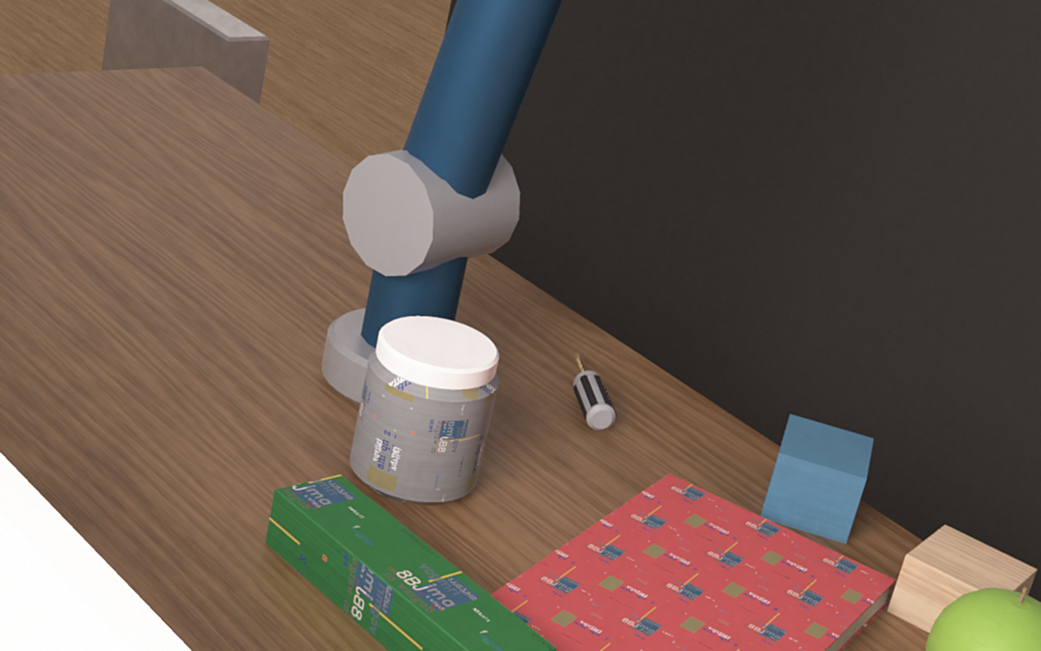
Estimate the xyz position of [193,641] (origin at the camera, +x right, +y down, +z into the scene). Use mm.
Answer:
(-176, 170, 1039)

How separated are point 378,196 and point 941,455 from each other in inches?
25.43

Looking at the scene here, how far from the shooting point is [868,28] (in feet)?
5.551

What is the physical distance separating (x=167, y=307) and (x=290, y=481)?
24.9 centimetres

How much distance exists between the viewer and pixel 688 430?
4.590ft

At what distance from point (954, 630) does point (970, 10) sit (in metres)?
0.684

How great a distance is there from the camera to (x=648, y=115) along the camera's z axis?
190.7 centimetres

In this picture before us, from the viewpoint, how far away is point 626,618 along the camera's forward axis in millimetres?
1116

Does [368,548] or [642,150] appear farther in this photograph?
[642,150]

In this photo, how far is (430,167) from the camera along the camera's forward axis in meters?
1.271

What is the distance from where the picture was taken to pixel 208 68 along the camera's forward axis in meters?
2.393

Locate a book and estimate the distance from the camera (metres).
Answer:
[694, 582], 1.169 metres

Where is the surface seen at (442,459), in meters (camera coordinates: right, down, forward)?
(-0.049, 0.083, 1.204)

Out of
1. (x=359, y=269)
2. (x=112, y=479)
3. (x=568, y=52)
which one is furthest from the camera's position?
(x=568, y=52)

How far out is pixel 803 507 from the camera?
129.0cm

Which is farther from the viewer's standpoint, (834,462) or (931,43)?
(931,43)

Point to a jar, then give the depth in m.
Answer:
(425,410), 1.187 m

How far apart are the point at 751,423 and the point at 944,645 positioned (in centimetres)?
75.8

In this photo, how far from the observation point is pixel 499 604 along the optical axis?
106.4cm
